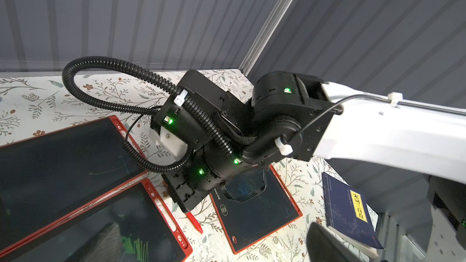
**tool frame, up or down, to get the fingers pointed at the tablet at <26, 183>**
It's down in the gripper's frame.

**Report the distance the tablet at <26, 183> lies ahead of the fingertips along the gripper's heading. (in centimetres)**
About 15 centimetres along the axis.

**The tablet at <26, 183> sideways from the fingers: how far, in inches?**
10 inches to the left or so.

